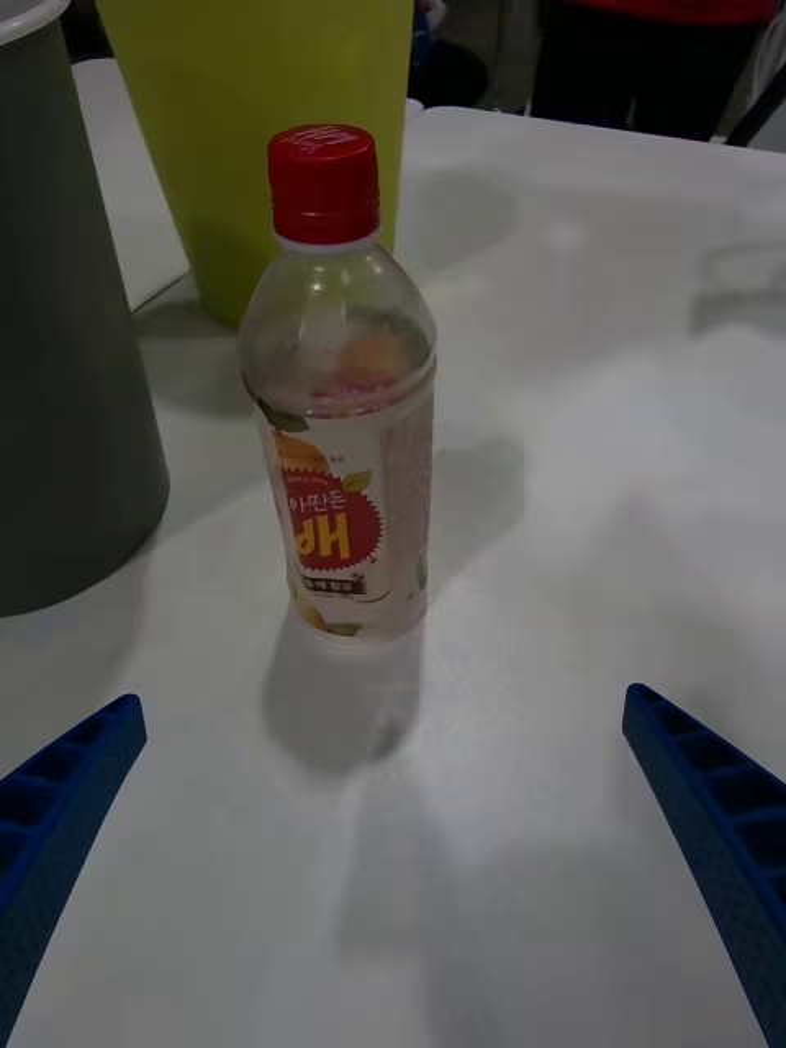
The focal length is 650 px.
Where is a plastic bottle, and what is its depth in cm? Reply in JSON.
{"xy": [338, 393], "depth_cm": 19.9}
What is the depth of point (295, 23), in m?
0.330
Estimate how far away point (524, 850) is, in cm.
24.7
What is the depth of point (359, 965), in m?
0.223
